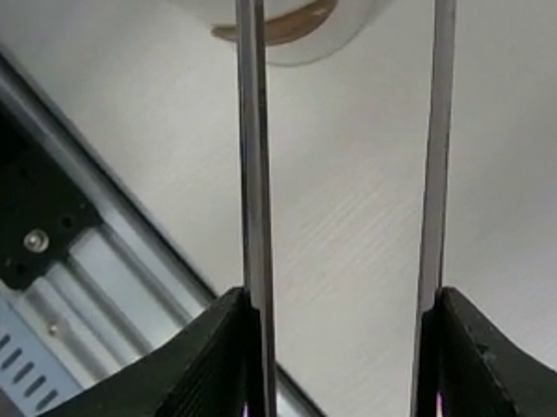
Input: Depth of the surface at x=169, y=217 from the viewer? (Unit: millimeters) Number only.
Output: 435
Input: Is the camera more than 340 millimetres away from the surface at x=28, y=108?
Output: Yes
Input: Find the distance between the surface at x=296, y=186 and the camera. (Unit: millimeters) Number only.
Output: 417
